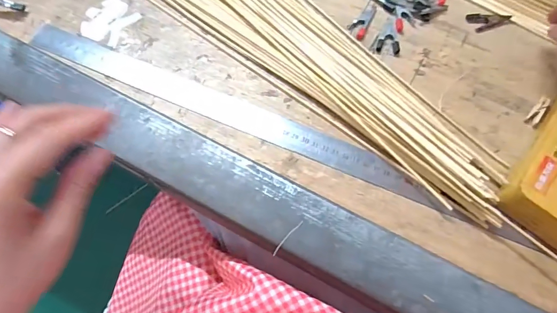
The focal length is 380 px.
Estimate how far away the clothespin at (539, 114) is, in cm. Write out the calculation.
Edges: (548, 97), (529, 125)
Physical size ≈ 3.2 cm
Apparent size = √((548 - 529)² + (125 - 97)²) = 34 px
Depth = focal length × physical size / apparent size = 380 × 3.2 / 34 = 35.8 cm
